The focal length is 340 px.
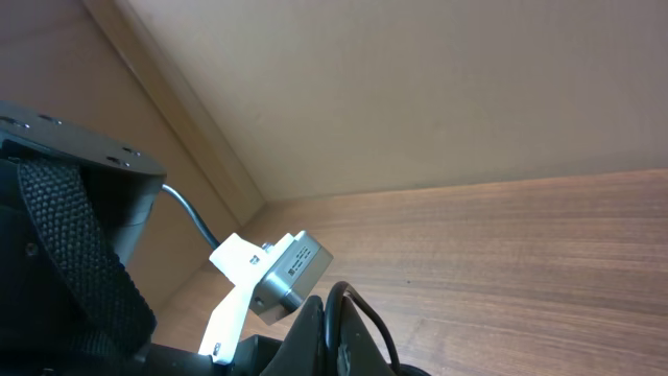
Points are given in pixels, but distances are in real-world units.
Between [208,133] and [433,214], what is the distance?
0.625 metres

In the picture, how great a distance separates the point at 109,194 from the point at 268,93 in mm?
675

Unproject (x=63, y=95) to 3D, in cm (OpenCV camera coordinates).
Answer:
(-55.9, -19.2, 70.0)

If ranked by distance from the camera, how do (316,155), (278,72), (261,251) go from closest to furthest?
(261,251) < (278,72) < (316,155)

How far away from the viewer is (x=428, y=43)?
504 mm

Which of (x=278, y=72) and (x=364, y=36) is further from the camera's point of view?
(x=278, y=72)

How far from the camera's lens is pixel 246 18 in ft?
2.129

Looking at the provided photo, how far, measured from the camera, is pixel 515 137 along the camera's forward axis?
520 millimetres

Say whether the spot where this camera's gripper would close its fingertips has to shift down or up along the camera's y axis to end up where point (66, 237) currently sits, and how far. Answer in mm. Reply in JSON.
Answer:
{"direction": "up", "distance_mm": 21}

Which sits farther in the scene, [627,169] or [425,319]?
[627,169]

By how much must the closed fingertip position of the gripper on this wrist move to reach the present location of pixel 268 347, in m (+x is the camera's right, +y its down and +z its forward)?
(-0.023, 0.025, 0.032)

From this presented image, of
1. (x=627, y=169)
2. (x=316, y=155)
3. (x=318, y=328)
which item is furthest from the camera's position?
(x=316, y=155)

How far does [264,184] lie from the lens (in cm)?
95.6

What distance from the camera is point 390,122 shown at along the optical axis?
623 mm

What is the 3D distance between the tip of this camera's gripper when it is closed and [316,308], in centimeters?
1.4

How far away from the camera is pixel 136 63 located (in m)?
0.801

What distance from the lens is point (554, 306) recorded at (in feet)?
1.145

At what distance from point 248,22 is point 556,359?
0.694 meters

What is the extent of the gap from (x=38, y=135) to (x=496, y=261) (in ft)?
1.520

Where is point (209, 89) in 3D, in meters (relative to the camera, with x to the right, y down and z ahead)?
(-0.300, -0.242, 0.835)

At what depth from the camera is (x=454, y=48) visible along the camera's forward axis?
1.608 ft

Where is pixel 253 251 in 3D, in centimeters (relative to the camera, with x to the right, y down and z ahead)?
(-4.2, 3.5, 18.4)

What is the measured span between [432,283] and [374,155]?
309 millimetres

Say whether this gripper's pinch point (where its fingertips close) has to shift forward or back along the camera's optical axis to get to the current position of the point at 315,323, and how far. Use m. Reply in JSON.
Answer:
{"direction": "back", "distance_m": 0.020}

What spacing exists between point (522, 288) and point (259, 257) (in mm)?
340

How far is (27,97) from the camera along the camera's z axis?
26.03 inches
